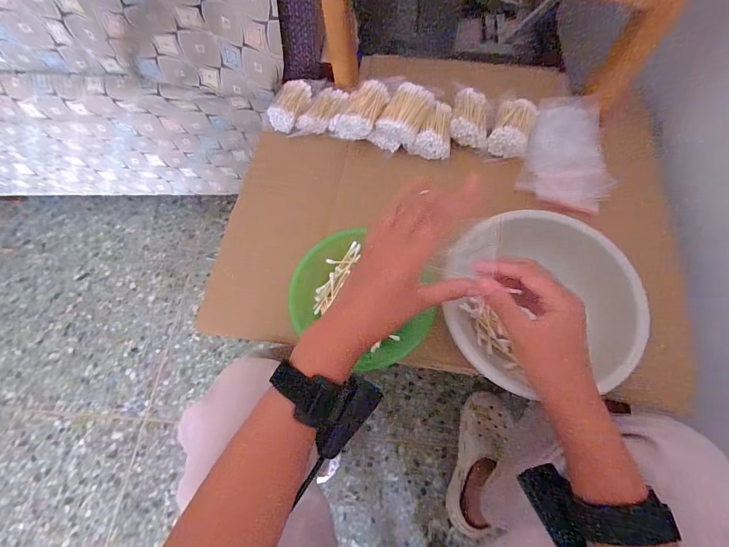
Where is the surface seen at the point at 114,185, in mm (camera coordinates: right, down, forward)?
(-667, -234, 941)

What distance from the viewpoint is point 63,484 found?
77.2cm

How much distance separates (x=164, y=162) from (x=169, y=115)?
0.162 meters

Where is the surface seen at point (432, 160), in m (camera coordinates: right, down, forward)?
(0.096, -0.160, 0.502)

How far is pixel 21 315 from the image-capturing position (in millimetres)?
934

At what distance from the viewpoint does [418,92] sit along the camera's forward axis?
1.540 feet

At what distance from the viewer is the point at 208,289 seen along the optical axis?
36.54 inches

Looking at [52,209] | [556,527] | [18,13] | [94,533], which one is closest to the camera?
[556,527]

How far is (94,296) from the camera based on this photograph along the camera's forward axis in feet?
3.113

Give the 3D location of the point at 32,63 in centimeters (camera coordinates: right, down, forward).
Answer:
(-60.2, -38.1, 63.9)

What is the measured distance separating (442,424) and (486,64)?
0.704 metres

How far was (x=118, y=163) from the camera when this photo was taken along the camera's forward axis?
857 mm

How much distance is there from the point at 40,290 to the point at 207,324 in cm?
49.7

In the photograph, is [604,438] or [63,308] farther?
[63,308]

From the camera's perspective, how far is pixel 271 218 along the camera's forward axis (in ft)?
3.112

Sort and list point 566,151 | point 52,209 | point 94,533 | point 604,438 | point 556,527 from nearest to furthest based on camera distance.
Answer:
point 604,438, point 556,527, point 566,151, point 94,533, point 52,209

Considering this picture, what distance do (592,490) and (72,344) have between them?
43.90 inches

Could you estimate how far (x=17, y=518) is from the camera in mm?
752

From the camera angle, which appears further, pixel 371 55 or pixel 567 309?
pixel 371 55

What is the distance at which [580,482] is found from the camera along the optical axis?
0.900ft

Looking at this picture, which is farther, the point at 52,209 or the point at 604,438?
the point at 52,209

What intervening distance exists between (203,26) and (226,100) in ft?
0.505

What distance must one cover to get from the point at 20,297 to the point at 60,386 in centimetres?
30.2
